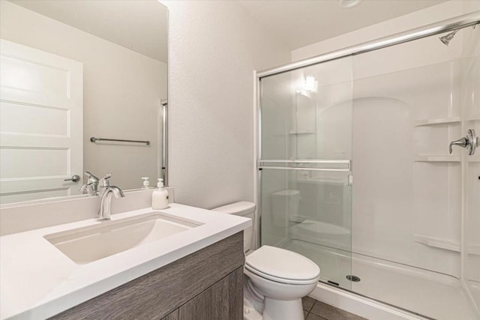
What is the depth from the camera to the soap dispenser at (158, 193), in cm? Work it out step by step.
Opposite edges: (160, 178), (160, 209)
True size across the view: about 15.9 cm
Size in the image = 209 - 178 = 31 px
Focal length: about 220 px
Depth = focal length * true size / size in the image = 220 * 15.9 / 31 = 112.8 cm
